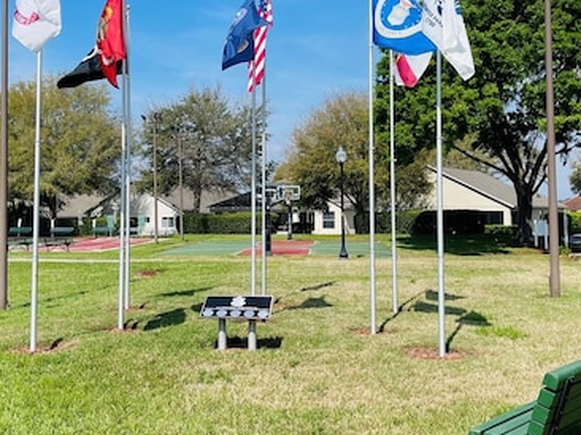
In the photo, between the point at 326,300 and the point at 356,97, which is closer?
the point at 326,300

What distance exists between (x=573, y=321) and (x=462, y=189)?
46316 millimetres

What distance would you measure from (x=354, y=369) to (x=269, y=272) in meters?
12.2

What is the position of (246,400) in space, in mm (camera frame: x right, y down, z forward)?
(-426, 1762, 6905)

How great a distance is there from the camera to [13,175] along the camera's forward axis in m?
54.4

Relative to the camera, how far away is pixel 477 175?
208 ft

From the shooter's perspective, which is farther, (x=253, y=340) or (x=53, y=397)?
(x=253, y=340)

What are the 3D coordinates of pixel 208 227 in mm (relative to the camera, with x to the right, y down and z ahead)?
(-7054, 844, 60196)

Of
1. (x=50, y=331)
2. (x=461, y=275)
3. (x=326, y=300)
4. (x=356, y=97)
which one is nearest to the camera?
(x=50, y=331)

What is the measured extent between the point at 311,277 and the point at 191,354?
33.7 ft

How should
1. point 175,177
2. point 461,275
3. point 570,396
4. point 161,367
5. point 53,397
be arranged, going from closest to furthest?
1. point 570,396
2. point 53,397
3. point 161,367
4. point 461,275
5. point 175,177

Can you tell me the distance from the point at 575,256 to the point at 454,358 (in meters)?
19.8

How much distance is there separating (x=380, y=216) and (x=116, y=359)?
168 feet

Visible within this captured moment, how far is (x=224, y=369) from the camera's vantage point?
26.8 feet

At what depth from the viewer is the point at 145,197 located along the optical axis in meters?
64.9

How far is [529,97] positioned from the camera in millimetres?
28313

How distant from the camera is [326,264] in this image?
76.1 ft

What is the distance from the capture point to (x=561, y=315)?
12.5 meters

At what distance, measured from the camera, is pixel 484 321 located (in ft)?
38.5

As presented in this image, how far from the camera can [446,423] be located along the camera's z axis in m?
6.28

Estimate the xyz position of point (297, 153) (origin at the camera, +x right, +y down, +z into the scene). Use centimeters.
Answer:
(57, -532, 5726)

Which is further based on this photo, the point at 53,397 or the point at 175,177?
the point at 175,177

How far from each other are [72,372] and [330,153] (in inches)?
1857
